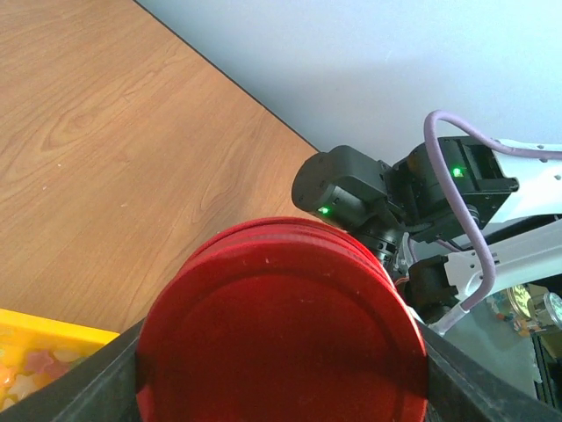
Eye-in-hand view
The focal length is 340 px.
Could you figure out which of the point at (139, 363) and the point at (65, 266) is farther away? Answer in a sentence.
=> Between the point at (139, 363) and the point at (65, 266), the more distant from the lens is the point at (65, 266).
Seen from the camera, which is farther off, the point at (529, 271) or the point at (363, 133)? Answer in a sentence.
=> Of the point at (529, 271) and the point at (363, 133), the camera is farther from the point at (363, 133).
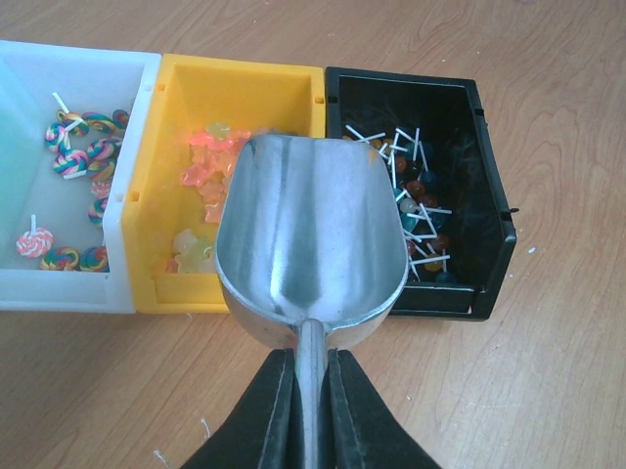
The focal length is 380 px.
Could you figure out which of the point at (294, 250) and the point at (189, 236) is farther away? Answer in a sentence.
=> Between the point at (294, 250) and the point at (189, 236), the more distant from the lens is the point at (189, 236).
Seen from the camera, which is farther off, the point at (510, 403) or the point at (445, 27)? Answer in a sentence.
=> Of the point at (510, 403) and the point at (445, 27), the camera is farther from the point at (445, 27).
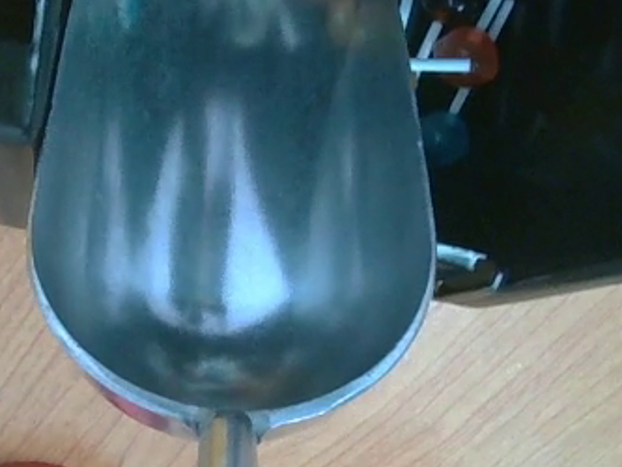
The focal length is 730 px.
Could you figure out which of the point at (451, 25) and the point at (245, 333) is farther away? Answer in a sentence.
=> Between the point at (451, 25) and the point at (245, 333), the more distant from the lens is the point at (451, 25).
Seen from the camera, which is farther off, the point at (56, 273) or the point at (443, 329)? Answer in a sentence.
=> Of the point at (56, 273) and the point at (443, 329), the camera is farther from the point at (443, 329).
